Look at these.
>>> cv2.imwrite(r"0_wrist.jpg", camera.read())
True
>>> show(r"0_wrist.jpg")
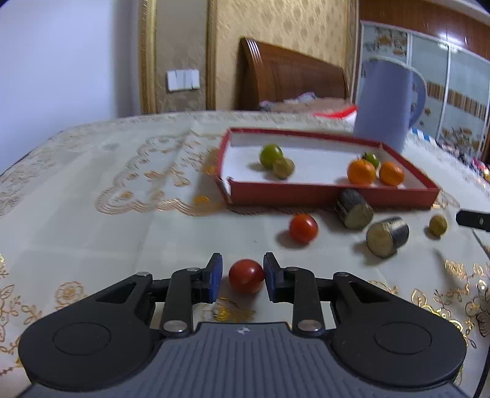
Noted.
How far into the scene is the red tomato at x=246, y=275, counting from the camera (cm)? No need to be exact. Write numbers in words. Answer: fourteen centimetres
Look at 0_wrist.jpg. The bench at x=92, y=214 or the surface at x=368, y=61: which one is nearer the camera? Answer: the bench at x=92, y=214
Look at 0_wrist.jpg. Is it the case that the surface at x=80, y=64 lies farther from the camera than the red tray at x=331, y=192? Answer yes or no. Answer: yes
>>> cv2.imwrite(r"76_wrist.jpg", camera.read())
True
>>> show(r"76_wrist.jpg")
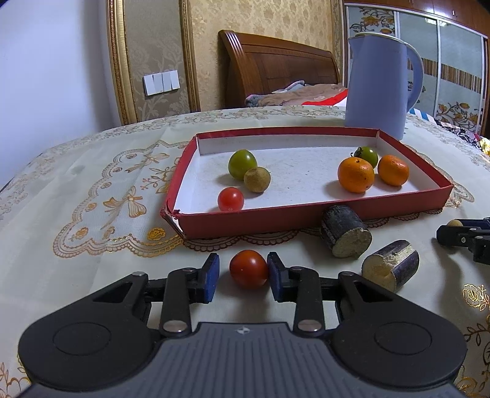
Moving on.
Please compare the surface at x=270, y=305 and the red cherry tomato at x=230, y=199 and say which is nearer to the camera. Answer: the surface at x=270, y=305
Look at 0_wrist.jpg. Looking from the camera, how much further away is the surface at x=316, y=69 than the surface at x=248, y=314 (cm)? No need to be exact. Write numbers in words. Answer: one hundred fifty-three centimetres
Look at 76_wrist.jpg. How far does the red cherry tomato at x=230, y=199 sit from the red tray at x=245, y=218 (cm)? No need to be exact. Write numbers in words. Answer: three centimetres
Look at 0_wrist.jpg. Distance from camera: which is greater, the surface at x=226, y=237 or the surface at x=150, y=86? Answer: the surface at x=150, y=86
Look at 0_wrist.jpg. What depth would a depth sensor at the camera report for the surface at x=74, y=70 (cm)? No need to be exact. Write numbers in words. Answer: fifty-eight centimetres
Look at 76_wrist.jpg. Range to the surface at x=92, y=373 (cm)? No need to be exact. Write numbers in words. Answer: three centimetres
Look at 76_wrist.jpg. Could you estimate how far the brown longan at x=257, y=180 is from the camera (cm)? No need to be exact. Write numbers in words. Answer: twenty-three centimetres
